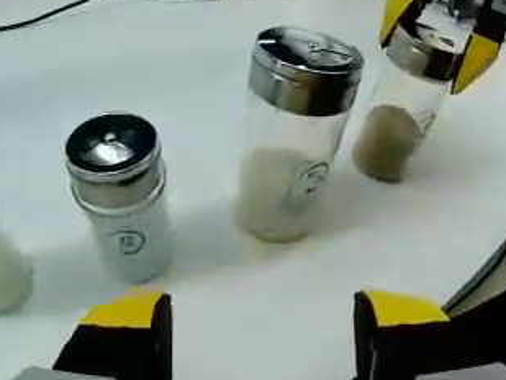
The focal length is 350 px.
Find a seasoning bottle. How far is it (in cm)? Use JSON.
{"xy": [305, 74], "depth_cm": 14.2}
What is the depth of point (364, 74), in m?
0.430
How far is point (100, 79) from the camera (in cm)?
33.0
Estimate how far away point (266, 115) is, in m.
0.161
